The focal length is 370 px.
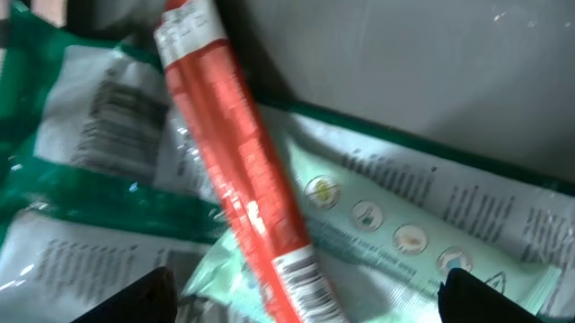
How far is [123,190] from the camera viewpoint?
0.502 feet

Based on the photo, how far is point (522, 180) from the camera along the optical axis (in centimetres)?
14.7

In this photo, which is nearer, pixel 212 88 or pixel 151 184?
pixel 212 88

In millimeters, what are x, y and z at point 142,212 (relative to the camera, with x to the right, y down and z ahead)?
(-61, 22, 157)

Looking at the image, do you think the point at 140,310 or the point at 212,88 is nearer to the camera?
the point at 140,310

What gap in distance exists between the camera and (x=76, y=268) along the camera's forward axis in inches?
5.68

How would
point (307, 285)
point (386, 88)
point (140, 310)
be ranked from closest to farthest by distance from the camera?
point (140, 310), point (307, 285), point (386, 88)

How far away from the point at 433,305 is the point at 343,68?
3.95 inches

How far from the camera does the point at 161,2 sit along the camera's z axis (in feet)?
0.536

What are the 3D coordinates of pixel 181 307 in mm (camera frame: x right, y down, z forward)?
(-48, 66, 167)

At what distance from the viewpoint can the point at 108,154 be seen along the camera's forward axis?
0.491 ft

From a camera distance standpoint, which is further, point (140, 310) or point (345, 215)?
point (345, 215)

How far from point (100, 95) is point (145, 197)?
45 millimetres

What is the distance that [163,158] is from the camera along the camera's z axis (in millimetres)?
163

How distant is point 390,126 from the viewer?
0.507 feet

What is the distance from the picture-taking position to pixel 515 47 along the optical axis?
138 millimetres

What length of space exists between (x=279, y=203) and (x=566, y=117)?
0.119 m

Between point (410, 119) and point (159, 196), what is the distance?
113 millimetres

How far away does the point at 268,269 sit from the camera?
5.25 inches

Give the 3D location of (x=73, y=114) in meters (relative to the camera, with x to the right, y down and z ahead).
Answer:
(-0.084, -0.018, 0.146)

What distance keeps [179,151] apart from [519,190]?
14.8cm

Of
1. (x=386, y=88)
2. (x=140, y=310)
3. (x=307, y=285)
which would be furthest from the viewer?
(x=386, y=88)
